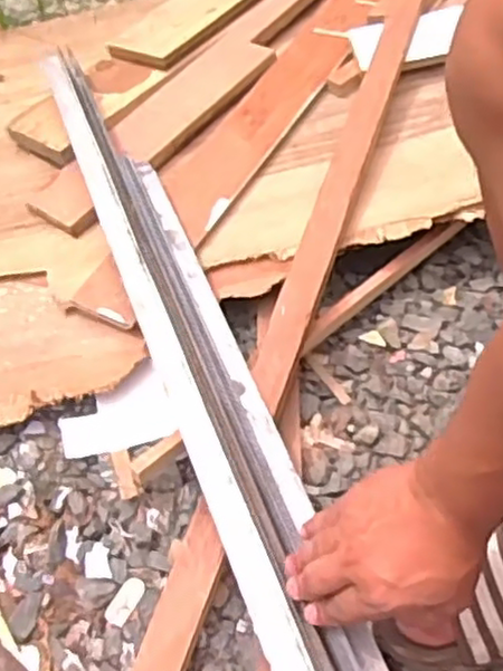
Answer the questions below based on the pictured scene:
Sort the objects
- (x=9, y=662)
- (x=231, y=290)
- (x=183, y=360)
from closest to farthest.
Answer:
(x=9, y=662)
(x=183, y=360)
(x=231, y=290)

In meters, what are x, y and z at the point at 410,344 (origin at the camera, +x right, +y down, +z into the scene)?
(0.167, 0.009, 0.815)

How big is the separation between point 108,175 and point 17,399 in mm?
267

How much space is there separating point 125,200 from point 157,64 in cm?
29.7

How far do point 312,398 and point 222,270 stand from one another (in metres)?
0.170

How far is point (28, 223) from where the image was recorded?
90.1 cm

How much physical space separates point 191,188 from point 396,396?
0.349 meters

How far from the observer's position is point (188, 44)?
102.0 centimetres

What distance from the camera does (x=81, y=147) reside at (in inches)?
34.73

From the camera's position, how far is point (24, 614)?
2.097 ft

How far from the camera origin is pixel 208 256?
827mm

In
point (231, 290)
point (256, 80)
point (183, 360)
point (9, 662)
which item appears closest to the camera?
point (9, 662)

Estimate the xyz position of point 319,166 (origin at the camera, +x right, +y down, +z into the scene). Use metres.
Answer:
(0.078, -0.200, 0.897)

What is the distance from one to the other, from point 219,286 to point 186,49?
397mm

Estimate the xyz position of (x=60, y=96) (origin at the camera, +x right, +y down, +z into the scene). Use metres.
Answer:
(-0.239, -0.300, 0.926)

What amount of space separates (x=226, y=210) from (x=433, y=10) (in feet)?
1.312

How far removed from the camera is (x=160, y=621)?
2.001 ft

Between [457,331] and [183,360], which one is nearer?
[183,360]

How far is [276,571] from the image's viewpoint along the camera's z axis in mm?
592

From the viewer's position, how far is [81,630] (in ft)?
2.054

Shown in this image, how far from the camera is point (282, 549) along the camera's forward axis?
597 mm

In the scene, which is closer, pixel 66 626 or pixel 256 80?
pixel 66 626

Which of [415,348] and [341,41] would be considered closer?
[415,348]
